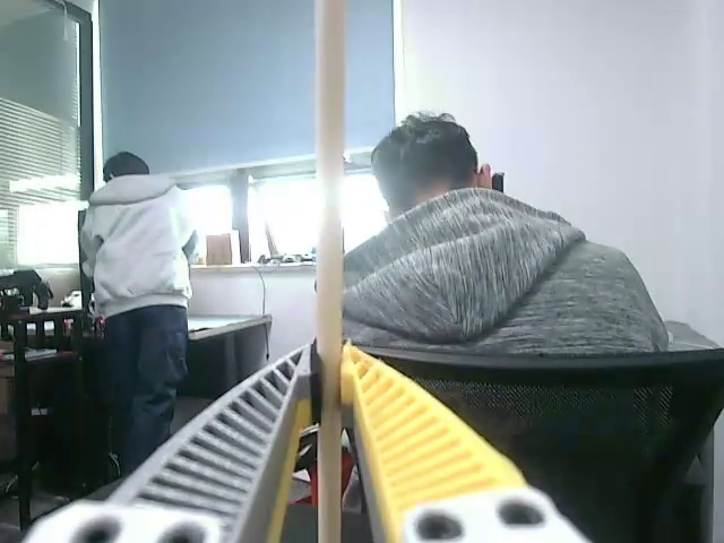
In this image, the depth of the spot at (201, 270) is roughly 2.6 m.
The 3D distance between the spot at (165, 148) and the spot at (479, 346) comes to 2.4 m.
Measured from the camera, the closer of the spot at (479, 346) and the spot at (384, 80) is the spot at (479, 346).
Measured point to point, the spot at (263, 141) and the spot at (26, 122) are 1.4 m apart.
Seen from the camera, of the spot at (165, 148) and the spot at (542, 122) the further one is the spot at (165, 148).
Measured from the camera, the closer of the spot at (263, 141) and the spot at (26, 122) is the spot at (263, 141).
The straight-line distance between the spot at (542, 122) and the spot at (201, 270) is 1.7 m.
